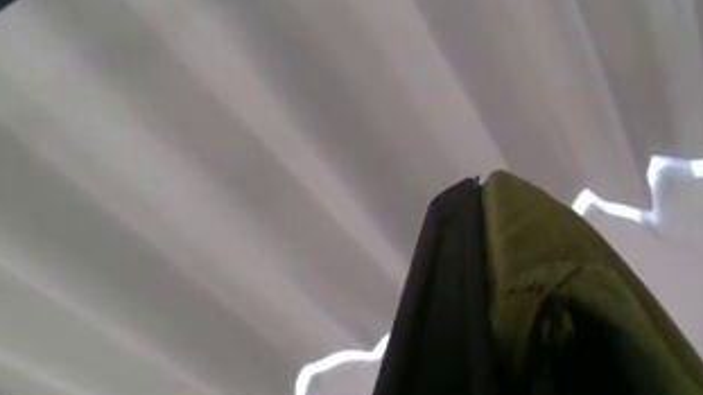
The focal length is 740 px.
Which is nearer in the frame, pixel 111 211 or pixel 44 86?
pixel 44 86

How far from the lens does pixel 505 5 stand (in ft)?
3.489

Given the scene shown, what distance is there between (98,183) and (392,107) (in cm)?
44.1

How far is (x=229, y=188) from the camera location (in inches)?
44.70

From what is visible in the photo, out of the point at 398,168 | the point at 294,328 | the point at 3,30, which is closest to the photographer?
the point at 3,30

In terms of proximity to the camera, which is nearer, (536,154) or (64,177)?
(64,177)

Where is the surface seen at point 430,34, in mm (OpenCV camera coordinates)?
(121, -235, 1055)

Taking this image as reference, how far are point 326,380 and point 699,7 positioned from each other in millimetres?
989

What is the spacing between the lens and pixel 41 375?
4.134 ft

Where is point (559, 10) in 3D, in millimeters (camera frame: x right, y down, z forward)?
(320, -284, 1081)

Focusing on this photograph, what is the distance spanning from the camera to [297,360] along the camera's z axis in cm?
144.9

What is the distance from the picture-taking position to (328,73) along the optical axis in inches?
41.53

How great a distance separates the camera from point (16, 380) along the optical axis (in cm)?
125.4

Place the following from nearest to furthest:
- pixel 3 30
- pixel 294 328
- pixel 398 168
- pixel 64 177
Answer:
pixel 3 30 → pixel 64 177 → pixel 398 168 → pixel 294 328

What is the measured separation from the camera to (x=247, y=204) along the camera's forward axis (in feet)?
3.818

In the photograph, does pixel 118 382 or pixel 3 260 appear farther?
pixel 118 382

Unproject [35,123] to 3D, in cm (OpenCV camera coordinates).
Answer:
(-40.1, -9.5, 98.1)

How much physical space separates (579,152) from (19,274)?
0.944 metres

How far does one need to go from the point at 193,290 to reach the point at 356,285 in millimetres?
292

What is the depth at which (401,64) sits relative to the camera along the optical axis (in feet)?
3.540

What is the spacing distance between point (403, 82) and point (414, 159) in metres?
0.156

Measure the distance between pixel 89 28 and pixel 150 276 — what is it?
17.18 inches

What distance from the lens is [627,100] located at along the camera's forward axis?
1.233 m
